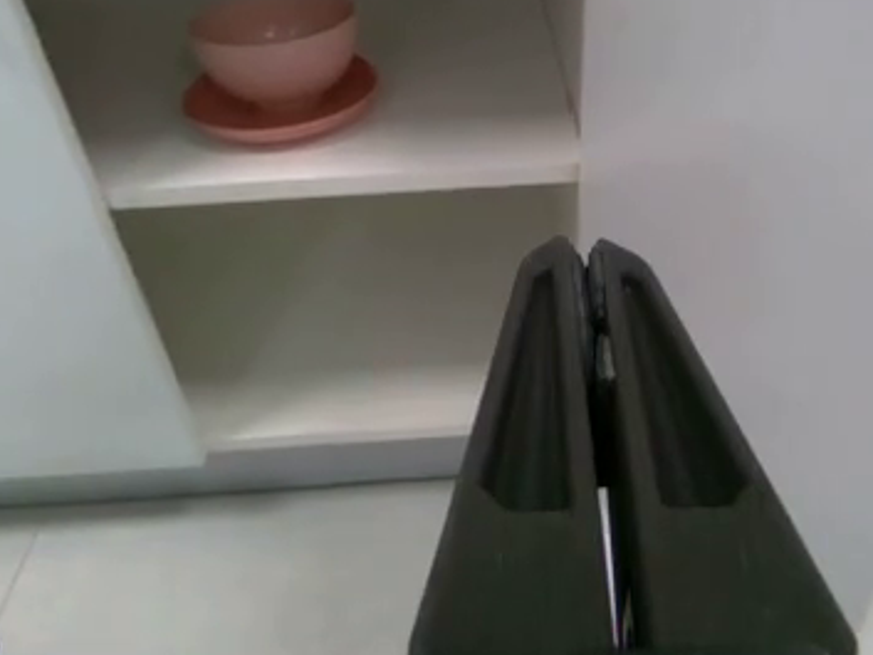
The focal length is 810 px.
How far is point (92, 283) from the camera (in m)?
0.64
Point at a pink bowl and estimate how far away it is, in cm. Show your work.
Location: (253, 48)
Edges: (194, 49), (352, 49)
Size in the image = 352 - 194 = 158 px
Actual size ~ 12.4 cm
Distance from the camera = focal length * actual size / size in the image = 810 * 12.4 / 158 = 63.6 cm
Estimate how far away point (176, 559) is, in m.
0.82
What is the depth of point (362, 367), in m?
0.85
